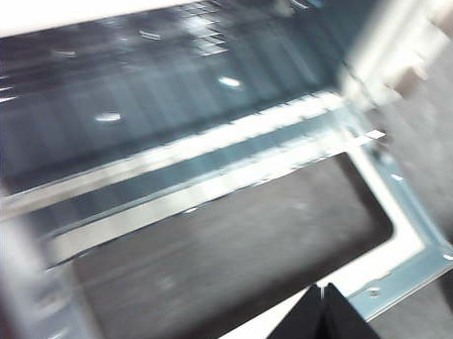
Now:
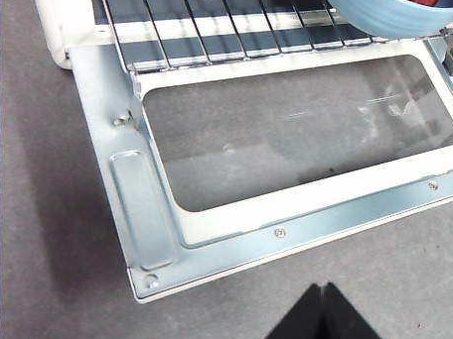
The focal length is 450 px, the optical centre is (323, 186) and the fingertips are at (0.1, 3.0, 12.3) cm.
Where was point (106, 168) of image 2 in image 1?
out of view
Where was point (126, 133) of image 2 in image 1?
[52, 311]
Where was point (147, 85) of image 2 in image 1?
[70, 251]
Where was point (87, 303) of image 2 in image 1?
out of view
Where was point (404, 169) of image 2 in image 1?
[349, 276]
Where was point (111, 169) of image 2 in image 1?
out of view
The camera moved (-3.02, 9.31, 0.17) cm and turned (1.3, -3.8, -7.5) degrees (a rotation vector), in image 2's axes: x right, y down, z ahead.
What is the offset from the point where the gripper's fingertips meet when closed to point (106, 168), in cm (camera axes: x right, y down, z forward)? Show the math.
Same point in image 1: out of view, so can't triangulate
Depth by eye ≈ 25.6 cm
Right of the camera ≈ -12.2 cm
Down from the camera ≈ -1.1 cm
From the fingertips = (right, down, depth) − fingertips = (-12.2, -1.1, 25.6) − (0.1, 3.0, 12.3) = (-12.3, -4.1, 13.3) cm
Between the fingers? no
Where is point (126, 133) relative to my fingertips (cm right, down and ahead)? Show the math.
Same point in image 1: (52, 311)
Lens distortion: small
Without the rotation = (52, 311) rotated by (-1.3, 3.8, 7.5) degrees = (76, 284)
Parallax in y = 284 − 133 = 151 px
Pixels from centre = 284 − 186 = 98 px
Depth = (focal length × move down − pixels from centre × move ahead) ÷ parallax = (450 × 9.31 − 98 × 0.17) ÷ 151 = (4189.5 − 16.66) ÷ 151 = 4172.84 ÷ 151 = 27.6 cm
Right of the camera = (x − centre x) × depth ÷ focal length = (126 − 323) × 27.6 ÷ 450 = -12.1 cm
Down from the camera = (y − centre y) × depth ÷ focal length = (133 − 186) × 27.6 ÷ 450 = -3.3 cm
From the fingertips = (right, down, depth) − fingertips = (-12.1, -3.3, 27.6) − (0.1, 3.0, 12.3) = (-12.2, -6.3, 15.3) cm
Between the fingers? no
